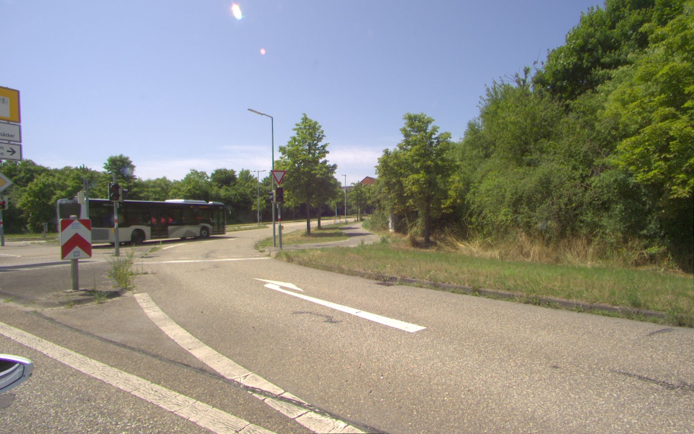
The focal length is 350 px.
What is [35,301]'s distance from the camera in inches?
252

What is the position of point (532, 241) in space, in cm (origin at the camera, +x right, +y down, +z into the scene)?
(700, 65, 1343)

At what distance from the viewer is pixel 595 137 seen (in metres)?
12.4

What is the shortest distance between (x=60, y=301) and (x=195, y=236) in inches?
898

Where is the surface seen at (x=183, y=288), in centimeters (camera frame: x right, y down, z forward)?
(-360, 137, 779)

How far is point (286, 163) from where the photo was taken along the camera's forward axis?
89.9 ft

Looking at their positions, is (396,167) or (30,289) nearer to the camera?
(30,289)

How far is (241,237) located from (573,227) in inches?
987

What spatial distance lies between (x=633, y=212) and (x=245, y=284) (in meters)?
12.0

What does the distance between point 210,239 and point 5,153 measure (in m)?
14.8

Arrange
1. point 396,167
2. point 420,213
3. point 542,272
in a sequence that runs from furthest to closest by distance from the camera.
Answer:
point 420,213 > point 396,167 > point 542,272

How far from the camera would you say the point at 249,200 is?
7428cm

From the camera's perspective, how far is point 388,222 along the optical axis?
94.0 feet

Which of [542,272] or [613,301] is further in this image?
[542,272]

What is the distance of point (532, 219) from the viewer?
13.7m

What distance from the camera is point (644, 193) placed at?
11.1 m

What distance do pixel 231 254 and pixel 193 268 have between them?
15.5 feet

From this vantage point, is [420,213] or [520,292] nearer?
[520,292]

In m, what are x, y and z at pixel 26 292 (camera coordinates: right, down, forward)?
(-6.42, 1.32, 7.09)

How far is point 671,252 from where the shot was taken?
10.3 metres

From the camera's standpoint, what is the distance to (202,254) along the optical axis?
54.8 ft

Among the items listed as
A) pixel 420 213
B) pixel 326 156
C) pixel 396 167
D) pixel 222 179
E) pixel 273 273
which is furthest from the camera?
pixel 222 179

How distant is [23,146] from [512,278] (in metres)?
18.2
